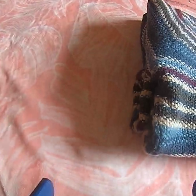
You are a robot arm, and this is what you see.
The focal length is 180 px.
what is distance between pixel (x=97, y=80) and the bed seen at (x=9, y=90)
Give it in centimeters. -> Just about 14.9 cm.
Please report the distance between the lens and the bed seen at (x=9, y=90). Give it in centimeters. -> Roughly 28.2 cm.
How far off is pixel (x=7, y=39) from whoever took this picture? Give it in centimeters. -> Roughly 35.2 cm from the viewpoint.
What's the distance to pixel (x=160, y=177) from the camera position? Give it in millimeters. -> About 202 mm.
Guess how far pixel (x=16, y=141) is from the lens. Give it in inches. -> Approximately 9.2 in.
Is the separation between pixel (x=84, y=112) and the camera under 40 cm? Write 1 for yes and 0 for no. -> 1
